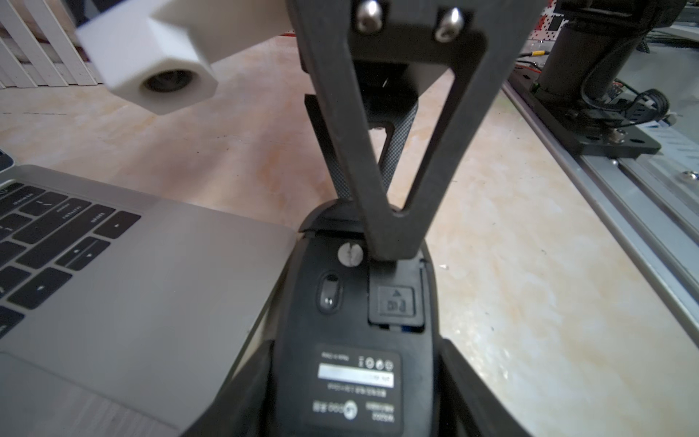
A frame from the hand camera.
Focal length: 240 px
What's the camera's distance to pixel column 276, row 181 (m)? Leave out the unit.

0.177

What's the camera's distance to the black mouse at column 359, row 332 (m)? Leave out the unit.

0.079

What's the camera's distance to pixel column 348, row 360 (m)? Leave out the unit.

0.074

What's the camera's distance to pixel column 269, row 206 (m)? Leave out the unit.

0.159

What's the camera's distance to pixel column 364, row 193 (m)? Leave out the unit.

0.070

What's the camera's distance to pixel column 373, row 340 (m)? Leave out the unit.

0.077

